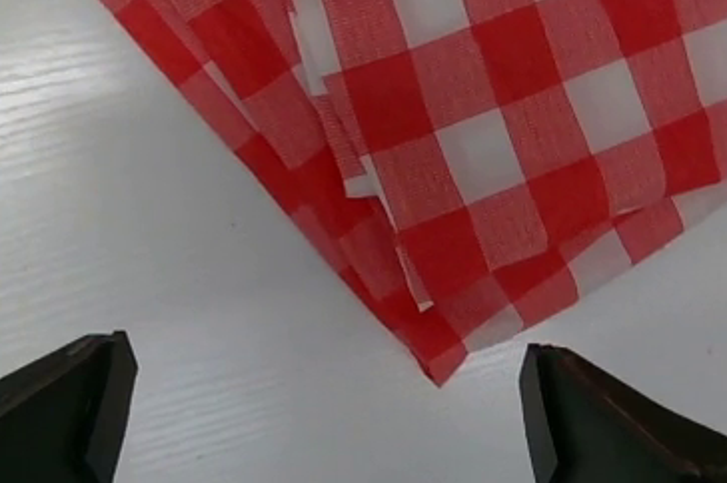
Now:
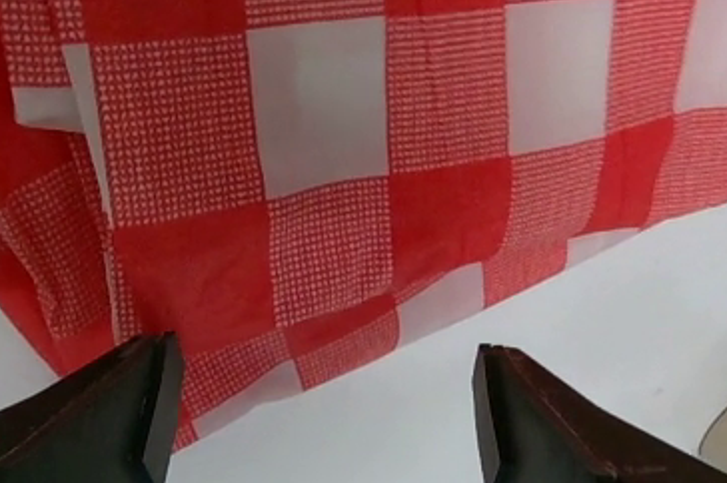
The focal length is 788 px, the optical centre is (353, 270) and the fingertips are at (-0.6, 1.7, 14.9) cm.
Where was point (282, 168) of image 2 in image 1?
[469, 190]
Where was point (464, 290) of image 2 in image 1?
[611, 250]
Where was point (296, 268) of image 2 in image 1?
[491, 239]
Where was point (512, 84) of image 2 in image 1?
[580, 119]
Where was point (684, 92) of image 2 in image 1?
[705, 94]
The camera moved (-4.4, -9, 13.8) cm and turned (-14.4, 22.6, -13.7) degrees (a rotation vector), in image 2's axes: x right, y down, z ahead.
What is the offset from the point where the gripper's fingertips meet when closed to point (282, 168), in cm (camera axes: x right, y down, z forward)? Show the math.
Same point in image 1: (469, 190)
Lens distortion: small
Corrected for the turn = (469, 190) rotated by (14.4, -22.6, 13.7) degrees = (195, -30)
Disparity in y = -30 − 168 = -198 px
Pixels from centre = -30 − 270 = -300 px
Depth = (focal length × move down − pixels from centre × move ahead) / disparity = (788 × (-9) − (-300) × 13.8) / (-198) = (-7092 − (-4140)) / (-198) = -2952 / (-198) = 14.9 cm
Right of the camera = (x − centre x) × depth / focal length = (282 − 353) × 14.9 / 788 = -1.3 cm
Down from the camera = (y − centre y) × depth / focal length = (168 − 270) × 14.9 / 788 = -1.9 cm
Offset = (right, down, depth) − fingertips = (-1.3, -1.9, 14.9) − (-0.6, 1.7, 14.9) = (-0.7, -3.6, 0.0) cm
Is that point where the fingertips would close? no
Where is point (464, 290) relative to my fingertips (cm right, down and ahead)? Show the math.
Same point in image 1: (611, 250)
Lens distortion: small
Corrected for the turn = (611, 250) rotated by (14.4, -22.6, 13.7) degrees = (317, 76)
Disparity in y = 76 − 290 = -214 px
Pixels from centre = 76 − 270 = -194 px
Depth = (focal length × move down − pixels from centre × move ahead) / disparity = (788 × (-9) − (-194) × 13.8) / (-214) = (-7092 − (-2677.2)) / (-214) = -4414.8 / (-214) = 20.6 cm
Right of the camera = (x − centre x) × depth / focal length = (464 − 353) × 20.6 / 788 = 2.9 cm
Down from the camera = (y − centre y) × depth / focal length = (290 − 270) × 20.6 / 788 = 0.5 cm
Offset = (right, down, depth) − fingertips = (2.9, 0.5, 20.6) − (-0.6, 1.7, 14.9) = (3.5, -1.2, 5.7) cm
Is that point where the fingertips would close? no
